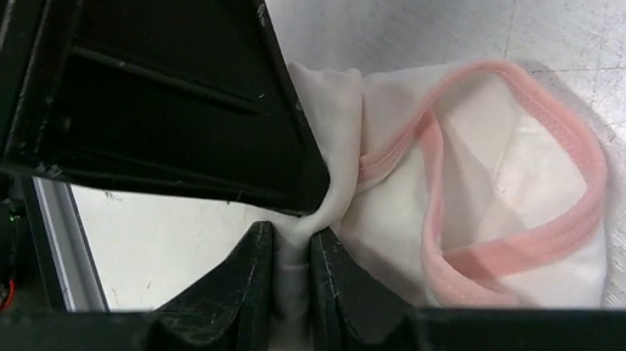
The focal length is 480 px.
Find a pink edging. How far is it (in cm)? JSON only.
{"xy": [460, 276], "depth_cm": 11.6}
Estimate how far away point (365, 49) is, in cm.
15.8
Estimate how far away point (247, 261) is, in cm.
10.8
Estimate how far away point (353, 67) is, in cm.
16.0
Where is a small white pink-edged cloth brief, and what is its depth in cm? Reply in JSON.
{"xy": [464, 197], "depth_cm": 12.3}
